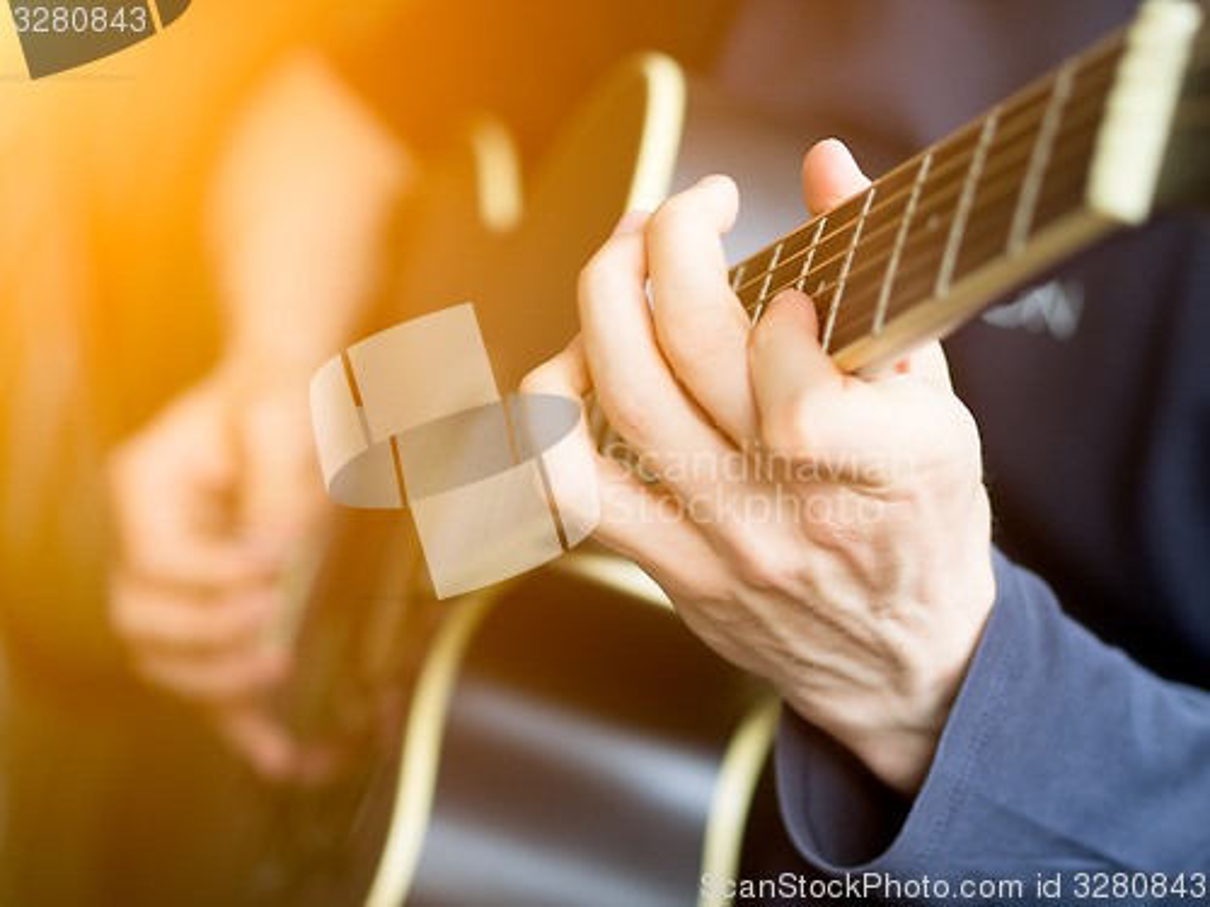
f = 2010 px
Query: How far does the guitar fret near (1039, 160) extend at its longest in inches? Just the number.
Result: 1.7
Query: What's the depth of the guitar fret near (1039, 160) in this frame in inches? Just the number.
Result: 16.5
